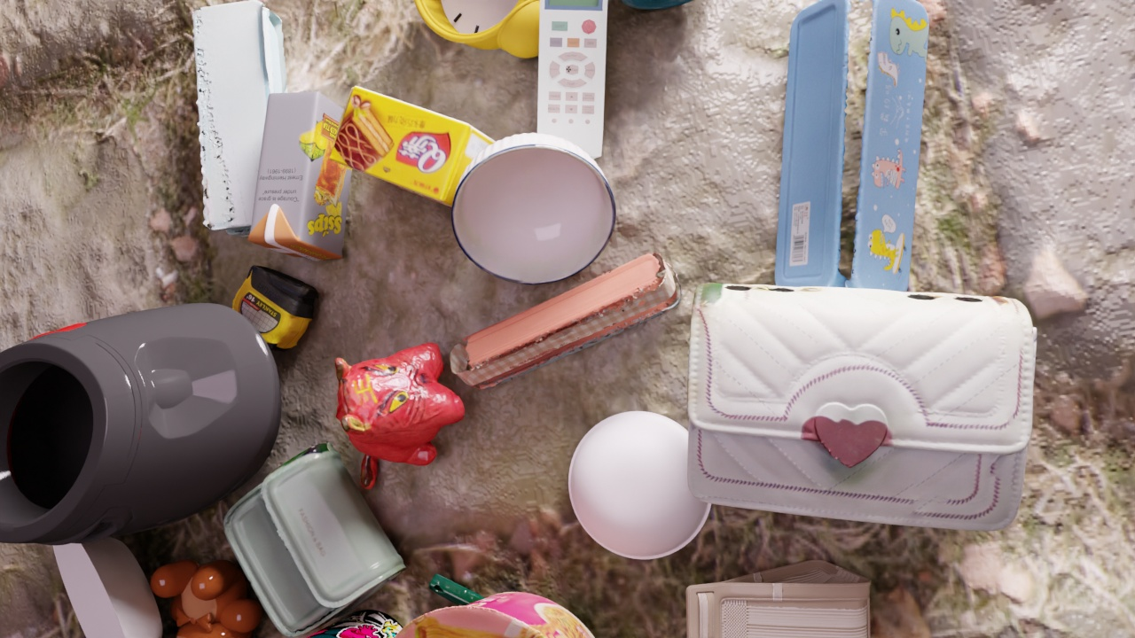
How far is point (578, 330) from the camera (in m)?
0.59
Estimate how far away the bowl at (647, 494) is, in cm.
59.1
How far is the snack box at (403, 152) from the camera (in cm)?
63.3
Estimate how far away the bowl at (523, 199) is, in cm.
60.4
